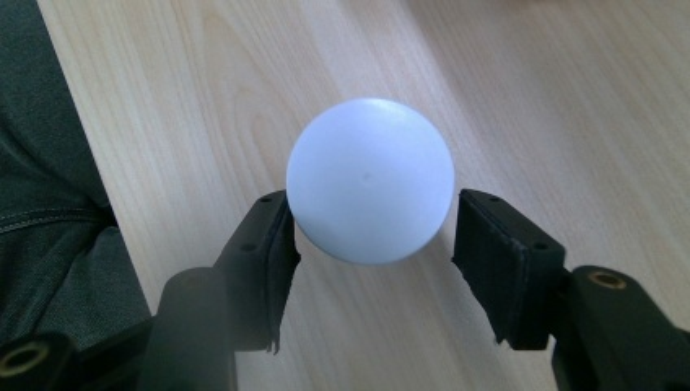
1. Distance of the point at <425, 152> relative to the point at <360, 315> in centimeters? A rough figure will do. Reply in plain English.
Around 8 centimeters, point to point.
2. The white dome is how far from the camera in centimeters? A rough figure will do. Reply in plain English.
Approximately 8 centimeters.
